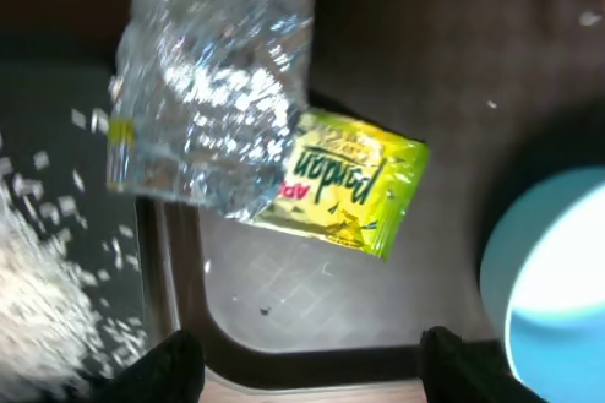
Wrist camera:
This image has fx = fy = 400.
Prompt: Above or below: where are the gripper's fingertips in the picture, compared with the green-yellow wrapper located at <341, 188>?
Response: below

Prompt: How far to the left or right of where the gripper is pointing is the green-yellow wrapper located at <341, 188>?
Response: 0.6 inches to the right

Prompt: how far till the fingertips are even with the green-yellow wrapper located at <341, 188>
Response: about 3.7 inches

